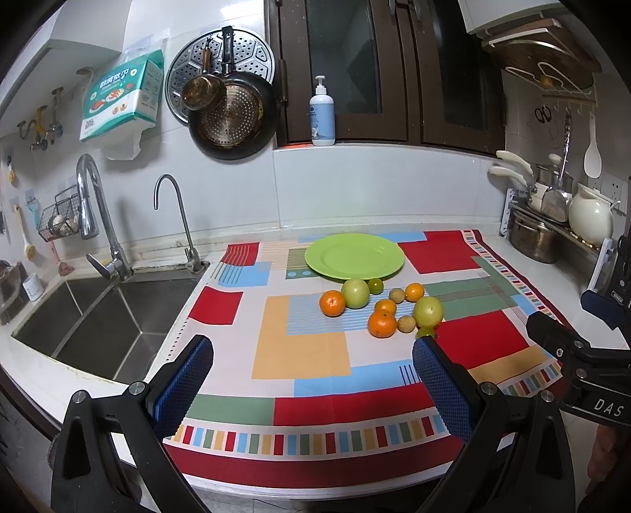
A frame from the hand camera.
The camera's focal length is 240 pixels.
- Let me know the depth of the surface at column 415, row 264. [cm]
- 51 centimeters.
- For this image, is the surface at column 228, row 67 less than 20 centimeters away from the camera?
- No.
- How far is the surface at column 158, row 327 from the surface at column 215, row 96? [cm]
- 64 centimeters.
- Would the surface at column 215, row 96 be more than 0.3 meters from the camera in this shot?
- Yes.
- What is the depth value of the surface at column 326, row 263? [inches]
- 20 inches.
